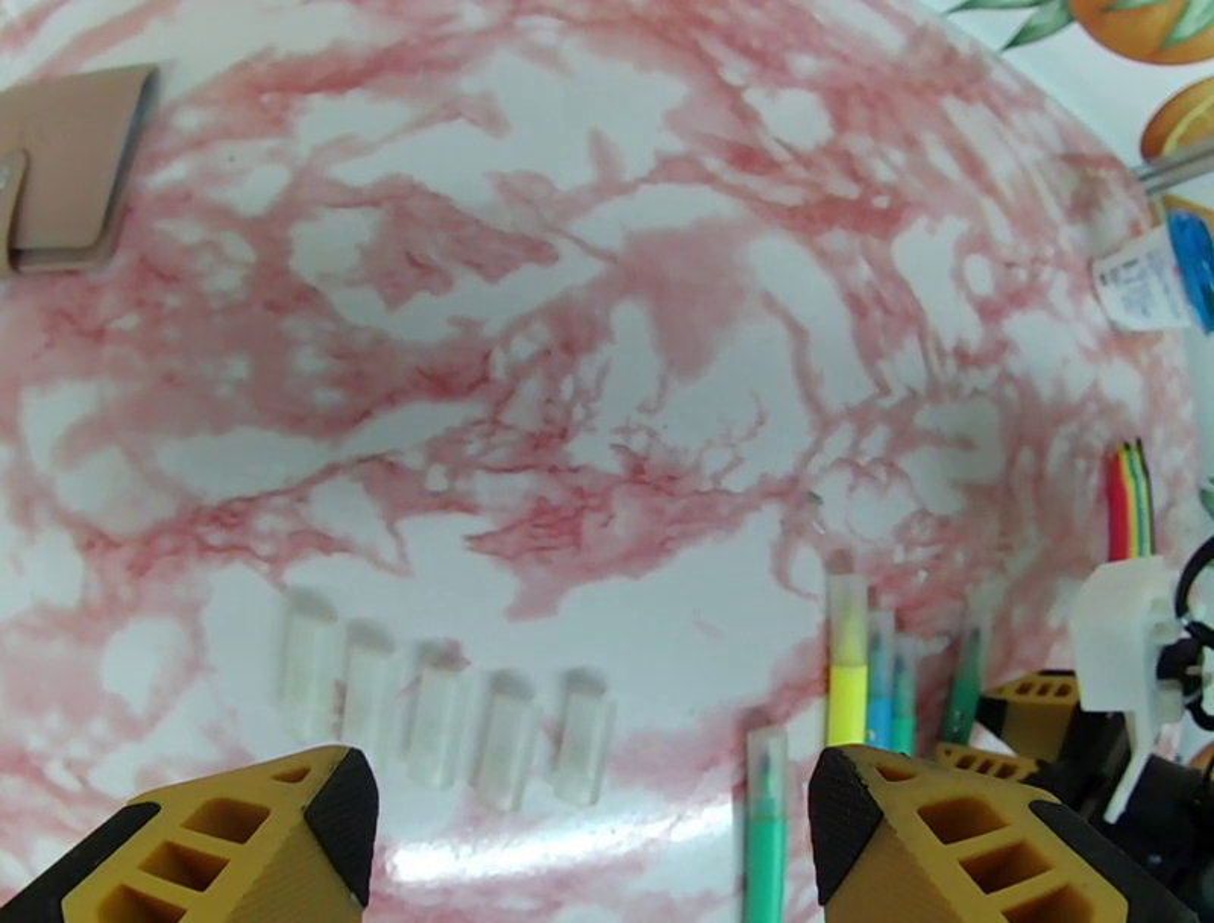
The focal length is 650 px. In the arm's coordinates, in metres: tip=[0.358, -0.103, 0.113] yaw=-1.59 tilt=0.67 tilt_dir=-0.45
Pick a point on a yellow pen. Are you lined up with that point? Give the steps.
Yellow pen: pixel (844, 588)
Going straight down, the gripper lands at: (489, 665)
Error right in the image ≈ 0.135 m
Error up in the image ≈ 0.021 m
Image right, in the arm's axes = (cos(yaw), sin(yaw)) = (cos(-1.59), sin(-1.59)) = (-0.019, -1.000)
Image up, in the arm's axes = (-sin(yaw), cos(yaw)) = (1.000, -0.019)
Move = error right × image right + error up × image up = 0.135 × (-0.019, -1.000) + 0.021 × (1.000, -0.019) = (0.018, -0.135) m
Goal = tip + move = (0.358, -0.103) + (0.018, -0.135) = (0.376, -0.238) m
Distance to move = √(0.018² + (-0.135)²) = 0.136 m
Lined up (within 0.02 m)? 0.136 ≥ 0.02, so no
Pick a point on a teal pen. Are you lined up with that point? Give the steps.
Teal pen: pixel (768, 741)
Going straight down, the gripper lands at: (489, 665)
Error right in the image ≈ 0.100 m
Error up in the image ≈ -0.034 m
Image right, in the arm's axes = (cos(yaw), sin(yaw)) = (cos(-1.59), sin(-1.59)) = (-0.019, -1.000)
Image up, in the arm's axes = (-sin(yaw), cos(yaw)) = (1.000, -0.019)
Move = error right × image right + error up × image up = 0.100 × (-0.019, -1.000) + (-0.034) × (1.000, -0.019) = (-0.036, -0.099) m
Goal = tip + move = (0.358, -0.103) + (-0.036, -0.099) = (0.322, -0.202) m
Distance to move = √((-0.036)² + (-0.099)²) = 0.105 m
Lined up (within 0.02 m)? 0.105 ≥ 0.02, so no
